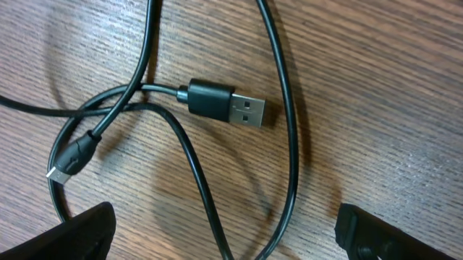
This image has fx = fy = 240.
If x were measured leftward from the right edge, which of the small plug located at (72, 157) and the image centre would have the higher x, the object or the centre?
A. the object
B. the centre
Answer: A
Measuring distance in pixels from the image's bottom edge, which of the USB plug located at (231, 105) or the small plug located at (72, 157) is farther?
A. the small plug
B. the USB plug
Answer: B
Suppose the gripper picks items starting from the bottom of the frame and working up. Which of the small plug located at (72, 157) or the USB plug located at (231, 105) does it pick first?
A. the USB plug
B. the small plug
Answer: B
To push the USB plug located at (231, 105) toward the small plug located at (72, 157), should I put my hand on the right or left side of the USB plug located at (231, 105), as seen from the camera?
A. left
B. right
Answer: B
